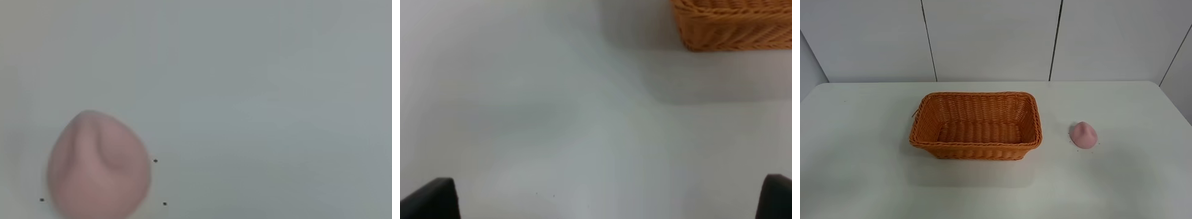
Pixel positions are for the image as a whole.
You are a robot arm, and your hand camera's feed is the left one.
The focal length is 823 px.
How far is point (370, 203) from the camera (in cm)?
49.0
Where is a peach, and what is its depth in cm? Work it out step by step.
Pixel: (99, 168)
Opposite edges: (55, 145), (141, 203)
Size in the image = √((141 - 55)² + (203 - 145)²) = 104 px
Real size ≈ 6.2 cm
Depth = focal length · real size / size in the image = 823 · 6.2 / 104 = 49.1 cm
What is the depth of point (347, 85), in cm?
56.5
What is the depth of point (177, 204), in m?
0.500
